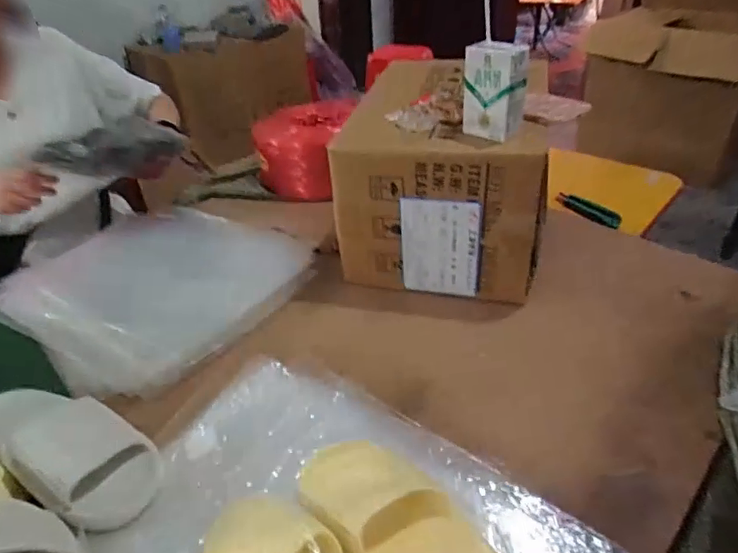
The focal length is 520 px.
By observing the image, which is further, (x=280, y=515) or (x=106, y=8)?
(x=106, y=8)

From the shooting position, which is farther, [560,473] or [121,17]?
[121,17]

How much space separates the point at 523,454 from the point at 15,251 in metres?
0.994

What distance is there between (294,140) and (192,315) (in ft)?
1.328

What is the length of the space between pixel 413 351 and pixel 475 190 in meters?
0.239

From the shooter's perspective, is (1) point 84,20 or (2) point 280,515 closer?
(2) point 280,515

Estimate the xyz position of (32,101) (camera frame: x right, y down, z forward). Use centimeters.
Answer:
(-64.2, -33.3, 99.8)

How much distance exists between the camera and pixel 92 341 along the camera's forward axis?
71.6 centimetres

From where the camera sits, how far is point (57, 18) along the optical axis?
78.18 inches

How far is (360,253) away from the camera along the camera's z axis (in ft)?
2.528

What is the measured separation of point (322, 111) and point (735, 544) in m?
0.952

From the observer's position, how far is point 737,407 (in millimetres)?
574

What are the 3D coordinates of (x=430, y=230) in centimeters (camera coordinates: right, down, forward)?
(8.3, -6.3, 71.3)

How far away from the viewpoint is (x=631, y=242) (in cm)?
78.3

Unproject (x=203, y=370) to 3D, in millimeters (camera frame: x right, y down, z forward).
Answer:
(-213, 121, 673)

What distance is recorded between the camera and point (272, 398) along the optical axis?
0.616 metres

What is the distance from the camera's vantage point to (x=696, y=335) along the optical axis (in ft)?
2.209

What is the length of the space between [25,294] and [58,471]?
0.436 meters

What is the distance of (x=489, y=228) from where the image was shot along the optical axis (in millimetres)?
686

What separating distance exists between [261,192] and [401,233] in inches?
17.57

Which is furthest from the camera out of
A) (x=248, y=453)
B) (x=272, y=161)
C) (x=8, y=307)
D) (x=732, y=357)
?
(x=272, y=161)

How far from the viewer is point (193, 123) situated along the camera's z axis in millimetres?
2125

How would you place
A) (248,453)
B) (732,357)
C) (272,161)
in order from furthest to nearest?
(272,161) → (732,357) → (248,453)
